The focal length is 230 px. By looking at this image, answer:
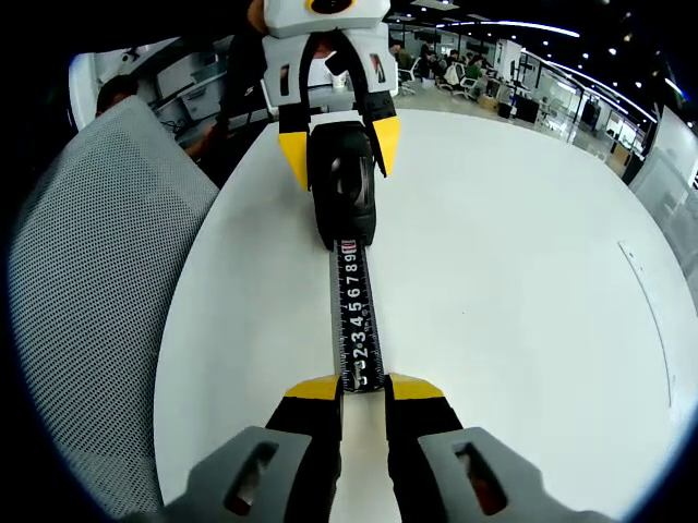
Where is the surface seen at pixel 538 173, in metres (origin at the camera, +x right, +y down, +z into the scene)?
(0.298, -0.156, 0.274)

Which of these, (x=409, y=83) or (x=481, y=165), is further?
(x=409, y=83)

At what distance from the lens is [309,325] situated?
0.481ft

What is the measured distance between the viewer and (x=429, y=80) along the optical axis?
141.07 inches

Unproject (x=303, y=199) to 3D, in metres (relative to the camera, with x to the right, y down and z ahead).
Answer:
(-0.056, -0.070, 0.228)

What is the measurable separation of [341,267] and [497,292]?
0.120 m

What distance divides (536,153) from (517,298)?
40.7 centimetres

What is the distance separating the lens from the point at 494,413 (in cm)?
10.3

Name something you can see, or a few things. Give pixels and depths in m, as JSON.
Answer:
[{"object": "black tape measure case", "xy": [343, 186], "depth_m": 0.148}]

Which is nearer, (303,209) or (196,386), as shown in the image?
(196,386)

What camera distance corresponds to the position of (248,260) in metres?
0.182

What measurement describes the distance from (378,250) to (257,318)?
0.105 m

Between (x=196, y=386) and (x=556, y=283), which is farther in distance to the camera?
(x=556, y=283)

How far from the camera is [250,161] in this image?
0.303 m

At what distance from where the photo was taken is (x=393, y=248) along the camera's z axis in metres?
0.182

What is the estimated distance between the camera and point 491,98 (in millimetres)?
2841

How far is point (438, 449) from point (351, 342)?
8.4cm

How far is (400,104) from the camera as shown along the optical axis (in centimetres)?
275.7
